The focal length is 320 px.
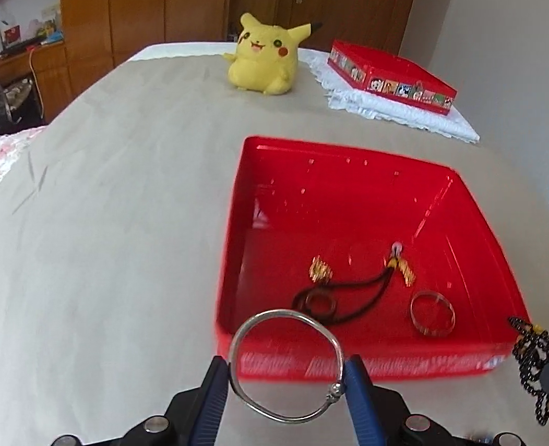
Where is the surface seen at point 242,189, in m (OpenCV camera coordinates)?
(-0.029, -0.032, 0.293)

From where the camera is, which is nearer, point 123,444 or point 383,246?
point 123,444

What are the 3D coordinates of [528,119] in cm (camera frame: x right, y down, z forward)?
(105.4, -50.3, 99.4)

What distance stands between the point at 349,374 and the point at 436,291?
235 mm

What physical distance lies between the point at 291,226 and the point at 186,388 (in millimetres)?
192

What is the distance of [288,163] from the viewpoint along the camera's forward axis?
13.89 inches

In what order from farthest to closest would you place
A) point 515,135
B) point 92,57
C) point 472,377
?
point 92,57 > point 515,135 > point 472,377

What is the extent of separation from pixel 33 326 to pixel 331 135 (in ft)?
1.547

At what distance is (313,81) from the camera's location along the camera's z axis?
688 millimetres

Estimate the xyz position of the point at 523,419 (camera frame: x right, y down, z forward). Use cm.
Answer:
(23.9, 17.3, 19.0)

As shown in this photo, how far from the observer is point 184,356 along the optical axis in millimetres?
221

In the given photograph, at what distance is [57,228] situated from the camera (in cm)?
30.3

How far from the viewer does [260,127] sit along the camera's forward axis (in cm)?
48.6

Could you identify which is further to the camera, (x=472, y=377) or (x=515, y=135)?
(x=515, y=135)

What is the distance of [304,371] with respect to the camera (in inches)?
7.78

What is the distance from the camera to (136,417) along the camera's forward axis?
18.1 cm

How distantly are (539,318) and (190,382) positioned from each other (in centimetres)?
39.3

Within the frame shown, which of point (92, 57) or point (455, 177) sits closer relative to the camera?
point (455, 177)

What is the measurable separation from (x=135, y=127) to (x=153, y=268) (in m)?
0.295

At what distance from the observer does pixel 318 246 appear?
31.7 cm

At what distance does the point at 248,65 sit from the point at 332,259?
42.1 centimetres

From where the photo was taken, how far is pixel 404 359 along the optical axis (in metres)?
0.186

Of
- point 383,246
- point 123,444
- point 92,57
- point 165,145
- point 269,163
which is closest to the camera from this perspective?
point 123,444
